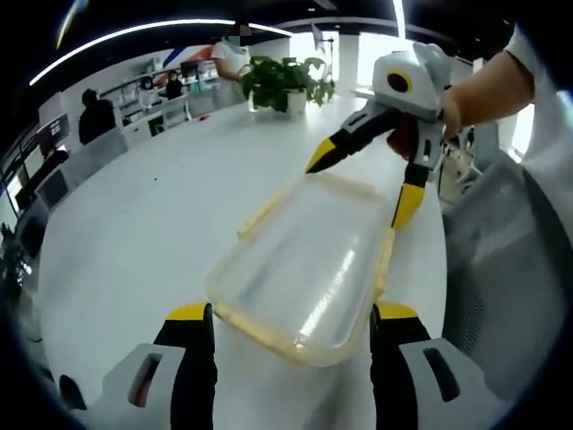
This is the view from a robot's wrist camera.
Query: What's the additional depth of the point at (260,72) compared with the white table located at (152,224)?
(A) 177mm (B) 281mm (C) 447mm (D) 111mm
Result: B
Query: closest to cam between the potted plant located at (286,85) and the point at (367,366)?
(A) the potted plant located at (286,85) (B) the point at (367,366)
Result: B
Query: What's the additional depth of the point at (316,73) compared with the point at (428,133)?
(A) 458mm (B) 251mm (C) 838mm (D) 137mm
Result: A
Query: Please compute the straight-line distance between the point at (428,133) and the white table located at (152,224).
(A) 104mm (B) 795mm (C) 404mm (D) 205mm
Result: C
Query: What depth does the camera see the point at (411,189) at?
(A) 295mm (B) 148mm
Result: B
